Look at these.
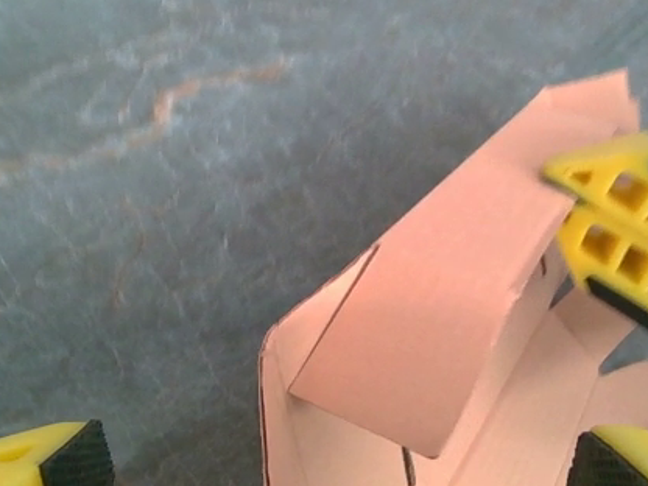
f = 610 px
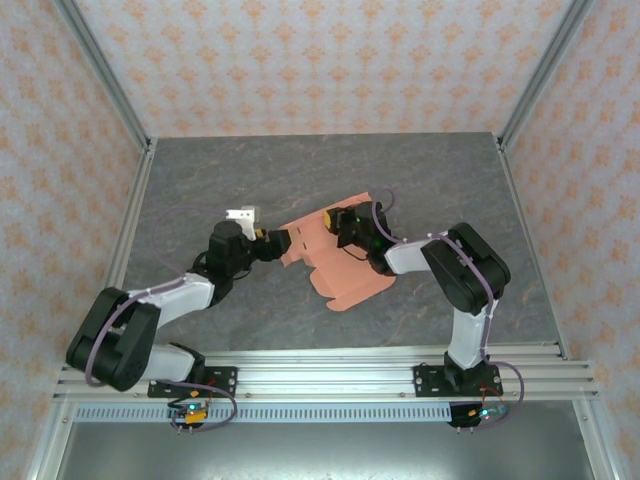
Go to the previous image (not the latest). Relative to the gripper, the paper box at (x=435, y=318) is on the right.
